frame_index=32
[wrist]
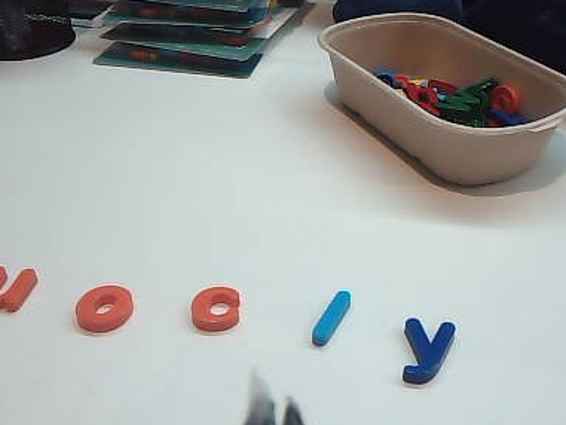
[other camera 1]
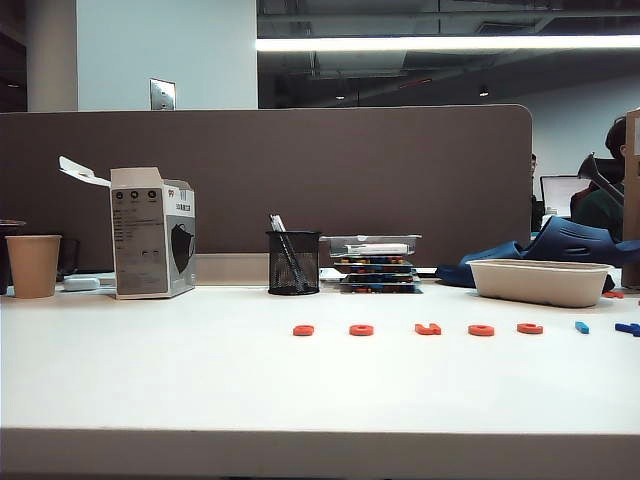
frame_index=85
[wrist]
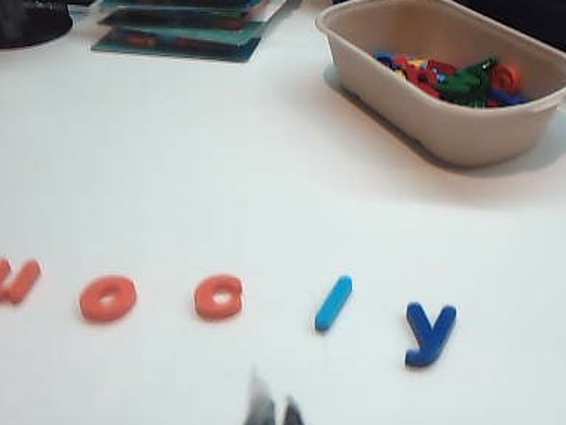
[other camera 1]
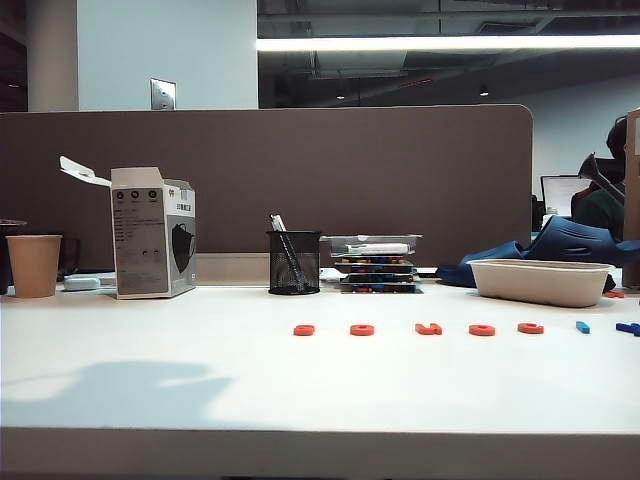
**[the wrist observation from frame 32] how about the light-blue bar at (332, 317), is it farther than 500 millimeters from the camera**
no

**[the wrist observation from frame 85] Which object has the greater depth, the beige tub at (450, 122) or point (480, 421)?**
the beige tub at (450, 122)

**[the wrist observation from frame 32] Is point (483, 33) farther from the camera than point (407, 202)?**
yes

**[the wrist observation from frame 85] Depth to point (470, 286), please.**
324 millimeters

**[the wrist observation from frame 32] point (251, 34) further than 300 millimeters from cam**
yes

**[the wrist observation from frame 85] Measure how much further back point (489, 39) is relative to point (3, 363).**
159 millimeters

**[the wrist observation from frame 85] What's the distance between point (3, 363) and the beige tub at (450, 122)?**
249 millimeters

